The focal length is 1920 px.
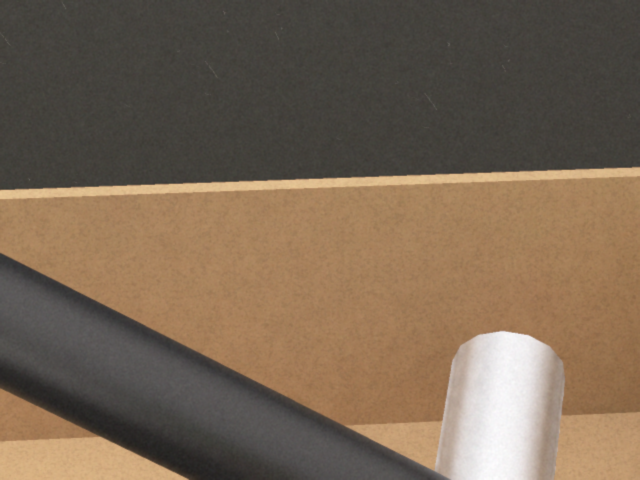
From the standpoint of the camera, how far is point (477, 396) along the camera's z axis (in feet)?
1.431

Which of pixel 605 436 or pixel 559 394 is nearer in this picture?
pixel 559 394

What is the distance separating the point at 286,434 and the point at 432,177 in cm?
10.1

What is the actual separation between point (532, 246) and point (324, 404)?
0.069m

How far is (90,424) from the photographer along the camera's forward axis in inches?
15.33

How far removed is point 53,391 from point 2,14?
0.569 meters

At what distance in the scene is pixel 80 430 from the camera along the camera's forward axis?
49.8 cm

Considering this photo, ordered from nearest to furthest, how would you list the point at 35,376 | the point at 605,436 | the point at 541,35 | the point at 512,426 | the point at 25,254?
the point at 35,376
the point at 512,426
the point at 25,254
the point at 605,436
the point at 541,35

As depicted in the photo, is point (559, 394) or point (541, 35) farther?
point (541, 35)

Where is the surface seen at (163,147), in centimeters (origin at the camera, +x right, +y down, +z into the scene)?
(-7.6, -4.5, 93.6)

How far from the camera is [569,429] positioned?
50.4cm

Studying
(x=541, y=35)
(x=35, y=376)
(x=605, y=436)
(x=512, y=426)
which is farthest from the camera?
(x=541, y=35)

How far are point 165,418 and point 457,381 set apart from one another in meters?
0.086

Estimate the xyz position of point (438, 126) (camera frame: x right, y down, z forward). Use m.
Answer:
(0.054, -0.052, 0.884)

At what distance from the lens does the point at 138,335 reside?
39.0 centimetres

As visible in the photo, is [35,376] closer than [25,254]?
Yes

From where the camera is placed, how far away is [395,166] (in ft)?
2.956

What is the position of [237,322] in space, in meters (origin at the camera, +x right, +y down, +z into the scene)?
(-0.021, 0.021, 0.486)

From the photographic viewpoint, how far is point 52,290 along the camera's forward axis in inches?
15.16

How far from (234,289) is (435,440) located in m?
0.068

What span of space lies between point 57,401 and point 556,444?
121 mm

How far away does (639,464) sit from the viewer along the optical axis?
0.492m

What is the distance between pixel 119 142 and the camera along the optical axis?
942mm
